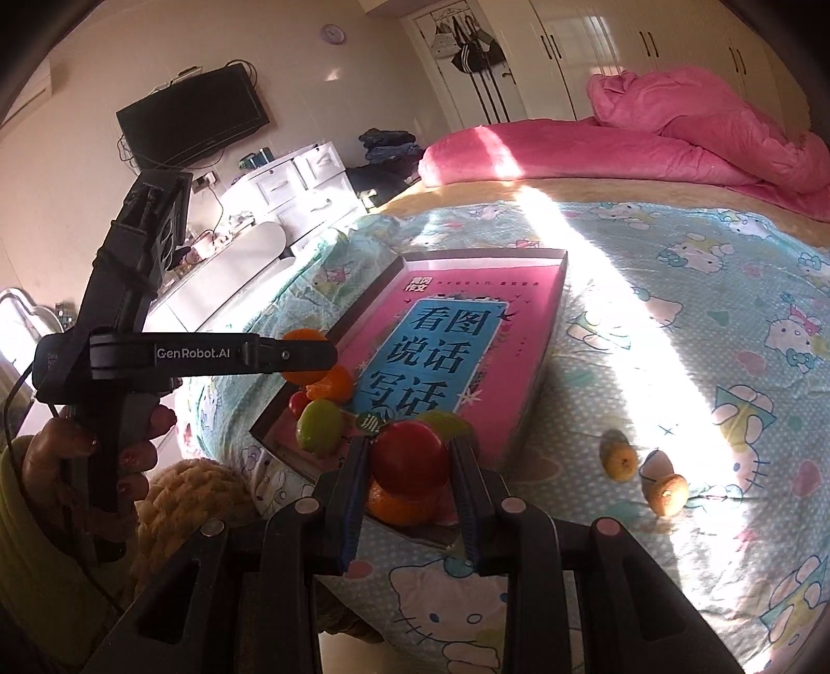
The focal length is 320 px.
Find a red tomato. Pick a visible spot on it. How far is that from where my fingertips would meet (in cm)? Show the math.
Where the fingertips would meet: at (414, 451), depth ~ 12.9 cm
Red tomato: at (407, 457), depth ~ 10.7 cm
Forward = object depth - fingertip depth = 10.7 - 12.9 = -2.2 cm
Right of the fingertips ~ -0.2 cm
Down from the fingertips ~ -0.4 cm
Distance = sqrt(forward**2 + right**2 + down**2) = sqrt((-2.2)**2 + (-0.2)**2 + (-0.4)**2) = 2.2 cm
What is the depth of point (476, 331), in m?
0.30
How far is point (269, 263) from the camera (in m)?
1.21
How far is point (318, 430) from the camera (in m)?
0.24
